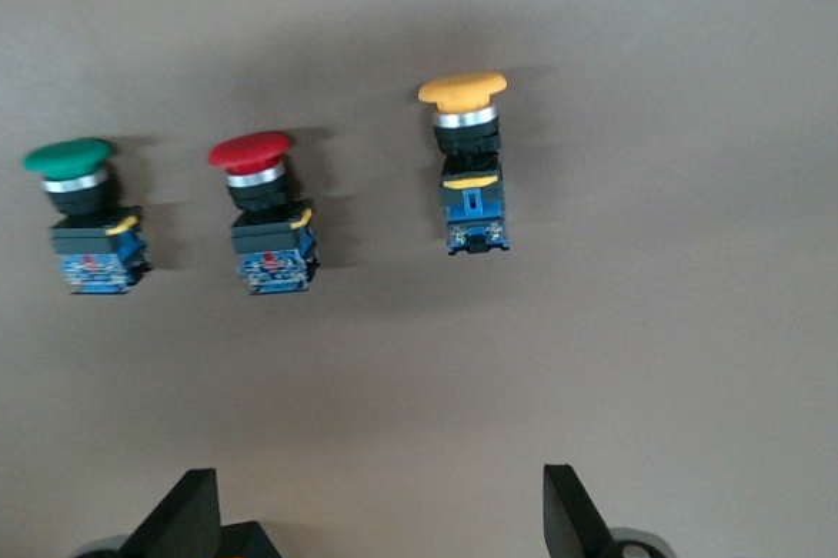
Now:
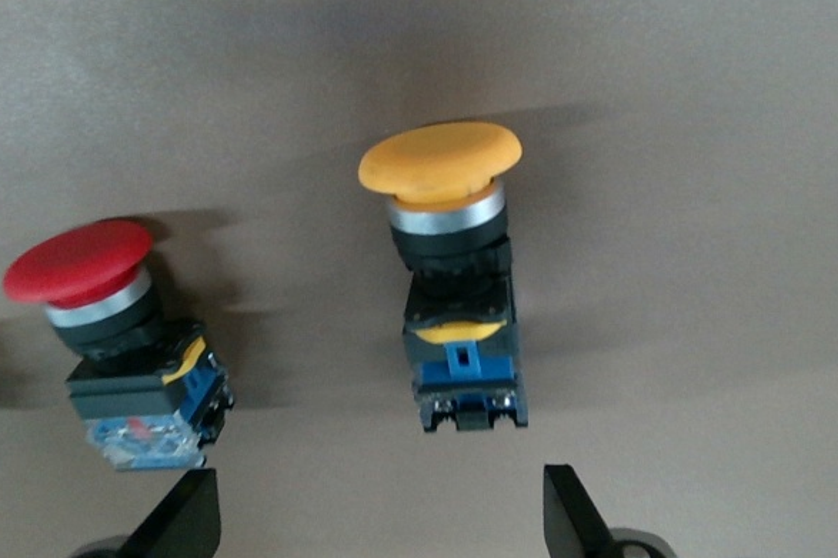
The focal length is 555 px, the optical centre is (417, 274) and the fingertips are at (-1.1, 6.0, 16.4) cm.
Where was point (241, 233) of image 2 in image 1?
[339, 143]
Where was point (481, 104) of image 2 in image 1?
[484, 64]
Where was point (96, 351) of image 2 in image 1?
[253, 204]
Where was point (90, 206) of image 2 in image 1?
[250, 124]
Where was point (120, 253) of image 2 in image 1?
[272, 145]
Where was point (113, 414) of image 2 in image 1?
[256, 250]
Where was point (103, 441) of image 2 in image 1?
[245, 271]
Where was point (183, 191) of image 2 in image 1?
[306, 116]
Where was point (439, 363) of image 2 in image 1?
[459, 207]
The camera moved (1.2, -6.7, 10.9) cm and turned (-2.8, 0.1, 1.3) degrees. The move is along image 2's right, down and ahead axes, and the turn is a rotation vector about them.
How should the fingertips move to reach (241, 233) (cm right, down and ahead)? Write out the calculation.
Match in image 1: (339, 143)
Lens distortion: small
Without the rotation = (339, 143) rotated by (2.8, -0.1, -1.3) degrees = (334, 116)
Parallax in y = 116 - 233 = -117 px
Pixels from centre = 116 - 274 = -158 px
Depth = (focal length * move down - pixels from centre * move ahead) / parallax = (555 * (-6.7) - (-158) * 10.9) / (-117) = (-3718.5 - (-1722.2)) / (-117) = -1996.3 / (-117) = 17.1 cm
Right of the camera = (x - centre x) * depth / focal length = (241 - 417) * 17.1 / 555 = -5.4 cm
Down from the camera = (y - centre y) * depth / focal length = (233 - 274) * 17.1 / 555 = -1.3 cm
From the fingertips = (right, down, depth) - fingertips = (-5.4, -1.3, 17.1) - (-1.1, 6.0, 16.4) = (-4.3, -7.3, 0.7) cm
Between the fingers? no
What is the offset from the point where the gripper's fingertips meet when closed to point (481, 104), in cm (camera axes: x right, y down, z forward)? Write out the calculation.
Match in image 1: (484, 64)
Lens distortion: small
Without the rotation = (484, 64) rotated by (2.8, -0.1, -1.3) degrees = (479, 31)
Parallax in y = 31 - 104 = -73 px
Pixels from centre = 31 - 274 = -243 px
Depth = (focal length * move down - pixels from centre * move ahead) / parallax = (555 * (-6.7) - (-243) * 10.9) / (-73) = (-3718.5 - (-2648.7)) / (-73) = -1069.8 / (-73) = 14.7 cm
Right of the camera = (x - centre x) * depth / focal length = (481 - 417) * 14.7 / 555 = 1.7 cm
Down from the camera = (y - centre y) * depth / focal length = (104 - 274) * 14.7 / 555 = -4.5 cm
From the fingertips = (right, down, depth) - fingertips = (1.7, -4.5, 14.7) - (-1.1, 6.0, 16.4) = (2.8, -10.5, -1.7) cm
Between the fingers? no
